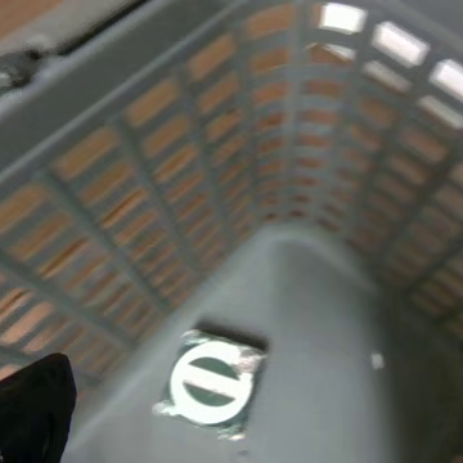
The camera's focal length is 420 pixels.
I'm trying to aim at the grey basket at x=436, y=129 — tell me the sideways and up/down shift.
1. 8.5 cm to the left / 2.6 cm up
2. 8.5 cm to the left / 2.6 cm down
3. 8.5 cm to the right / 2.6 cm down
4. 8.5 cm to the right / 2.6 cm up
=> 4
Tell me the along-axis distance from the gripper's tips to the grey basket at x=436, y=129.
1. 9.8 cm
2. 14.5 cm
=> 2
